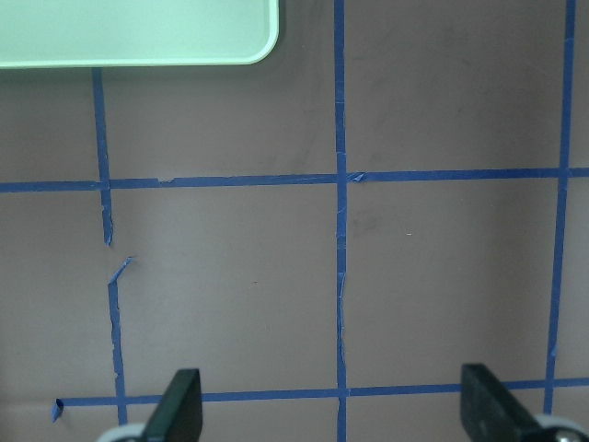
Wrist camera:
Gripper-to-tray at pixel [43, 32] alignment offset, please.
Left: 0.259 m, then up: 0.214 m
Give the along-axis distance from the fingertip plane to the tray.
0.272 m
